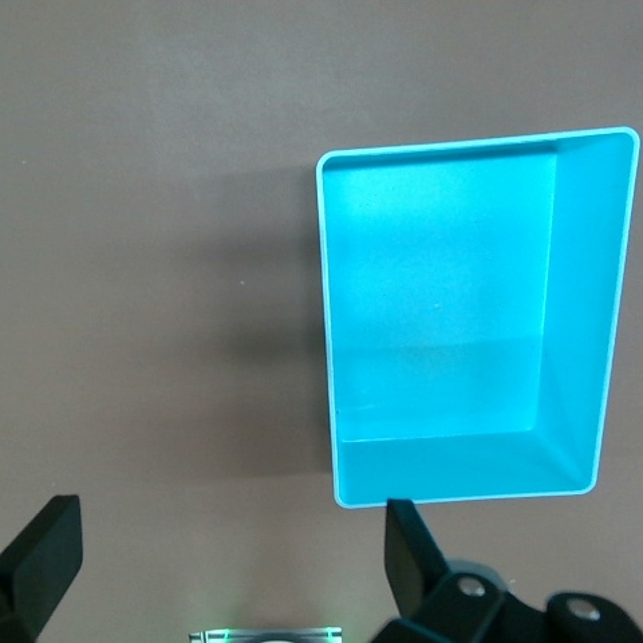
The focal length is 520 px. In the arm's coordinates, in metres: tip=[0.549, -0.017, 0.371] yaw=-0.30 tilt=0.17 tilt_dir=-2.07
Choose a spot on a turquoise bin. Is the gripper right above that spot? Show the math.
Turquoise bin: at (476, 253)
Where the gripper would land: (269, 280)
Error right in the image: about 0.205 m
Error up in the image: about 0.026 m
Image right, in the arm's axes = (cos(yaw), sin(yaw)) = (cos(-0.30), sin(-0.30)) = (0.955, -0.296)
Image up, in the arm's axes = (-sin(yaw), cos(yaw)) = (0.296, 0.955)
Move = error right * image right + error up * image up = 0.205 * (0.955, -0.296) + 0.026 * (0.296, 0.955) = (0.203, -0.036) m
Target = tip + move = (0.549, -0.017) + (0.203, -0.036) = (0.752, -0.053) m
Distance to move = sqrt(0.203^2 + (-0.036)^2) = 0.206 m
Lined up (within 0.02 m)? 0.206 >= 0.02, so no
